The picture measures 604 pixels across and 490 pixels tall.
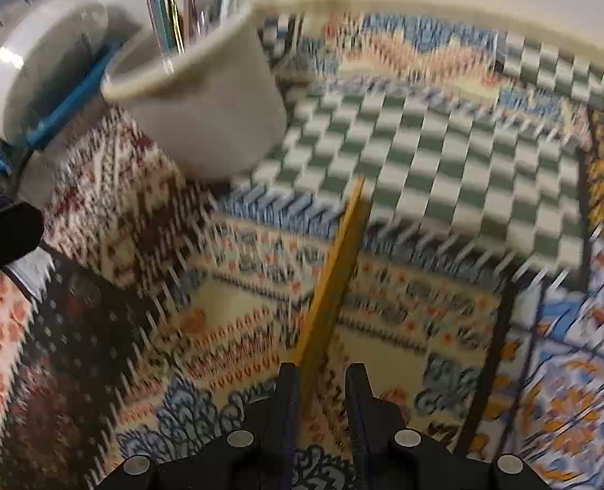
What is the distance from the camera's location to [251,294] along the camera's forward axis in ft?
0.546

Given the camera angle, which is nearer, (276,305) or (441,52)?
(276,305)

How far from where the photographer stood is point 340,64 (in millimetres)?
237

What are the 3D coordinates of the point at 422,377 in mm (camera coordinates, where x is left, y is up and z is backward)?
(-51, -56, -128)

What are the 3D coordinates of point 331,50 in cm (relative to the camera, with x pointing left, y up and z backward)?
(-2.3, 16.7, -25.0)

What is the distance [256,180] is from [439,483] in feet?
0.596

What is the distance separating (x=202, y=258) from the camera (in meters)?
0.185

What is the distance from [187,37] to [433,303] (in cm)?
20.5

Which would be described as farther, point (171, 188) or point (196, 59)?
point (171, 188)

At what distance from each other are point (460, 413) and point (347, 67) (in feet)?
0.793

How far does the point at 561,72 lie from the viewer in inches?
6.95

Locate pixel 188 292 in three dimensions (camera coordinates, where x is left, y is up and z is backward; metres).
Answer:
(0.063, -0.025, -0.177)

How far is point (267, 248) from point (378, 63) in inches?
6.68

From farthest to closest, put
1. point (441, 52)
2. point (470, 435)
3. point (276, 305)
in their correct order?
1. point (441, 52)
2. point (276, 305)
3. point (470, 435)

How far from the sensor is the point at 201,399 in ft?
0.486

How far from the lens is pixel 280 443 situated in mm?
72

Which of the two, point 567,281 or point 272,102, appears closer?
point 567,281

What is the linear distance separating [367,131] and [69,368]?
25.3 cm

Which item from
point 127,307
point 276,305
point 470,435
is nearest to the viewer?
point 470,435

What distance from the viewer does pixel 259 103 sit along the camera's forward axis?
179 mm

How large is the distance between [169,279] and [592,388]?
0.233 meters

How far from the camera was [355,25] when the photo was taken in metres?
0.238

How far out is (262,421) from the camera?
8.1 centimetres
